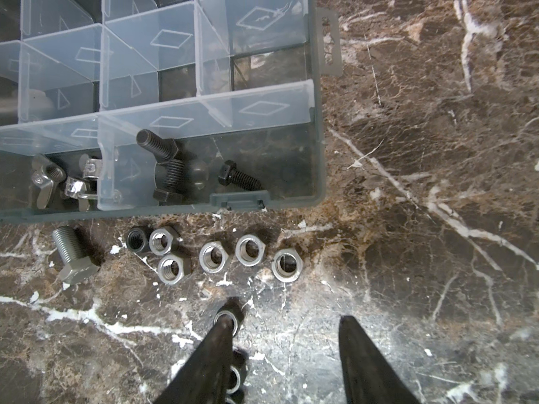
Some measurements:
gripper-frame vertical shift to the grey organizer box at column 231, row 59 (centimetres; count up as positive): +10
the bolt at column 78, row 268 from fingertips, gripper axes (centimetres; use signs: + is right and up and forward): [-18, -5, +9]
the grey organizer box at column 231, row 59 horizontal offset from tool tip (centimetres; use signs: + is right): -5
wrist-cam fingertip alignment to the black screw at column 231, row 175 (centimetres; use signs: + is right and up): [-4, +2]
